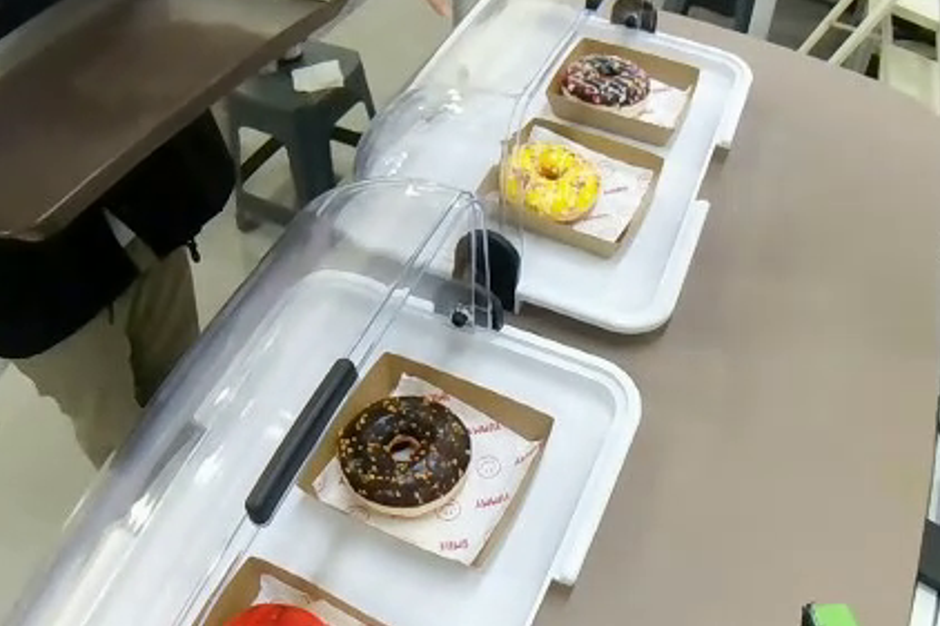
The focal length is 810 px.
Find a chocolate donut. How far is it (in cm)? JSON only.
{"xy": [406, 451], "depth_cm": 56.8}
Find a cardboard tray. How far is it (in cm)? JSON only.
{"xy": [669, 72], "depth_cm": 85.3}
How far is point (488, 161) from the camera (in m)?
0.540
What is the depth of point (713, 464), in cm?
60.3
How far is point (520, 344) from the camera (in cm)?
62.8
